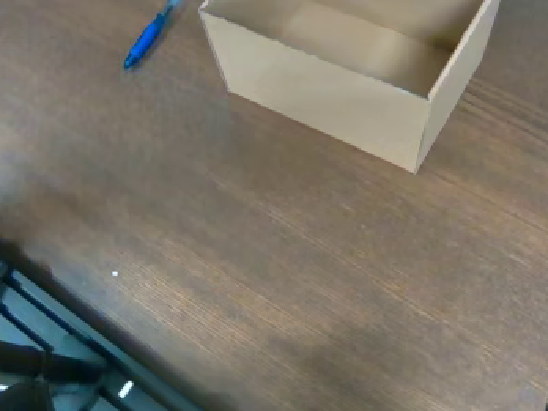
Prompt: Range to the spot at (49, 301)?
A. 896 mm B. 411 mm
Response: B

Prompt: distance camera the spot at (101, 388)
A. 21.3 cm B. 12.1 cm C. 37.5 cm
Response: C

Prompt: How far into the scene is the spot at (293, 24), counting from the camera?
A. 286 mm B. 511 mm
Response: B

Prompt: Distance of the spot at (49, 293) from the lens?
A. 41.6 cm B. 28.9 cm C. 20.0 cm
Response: A

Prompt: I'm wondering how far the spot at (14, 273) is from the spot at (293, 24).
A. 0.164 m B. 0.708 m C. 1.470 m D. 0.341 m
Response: D

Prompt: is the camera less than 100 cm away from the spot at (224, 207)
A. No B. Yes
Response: B

